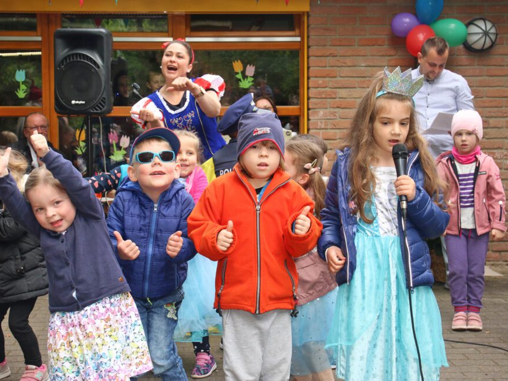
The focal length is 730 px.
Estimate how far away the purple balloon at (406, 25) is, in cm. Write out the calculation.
Edges: (392, 33), (413, 14)
Physical span ≈ 32.4 cm
Span in the image = √((413 − 392)² + (33 − 14)²) = 28 px
Depth = focal length × physical span ÷ span in the image = 730 × 32.4 ÷ 28 = 844.7 cm
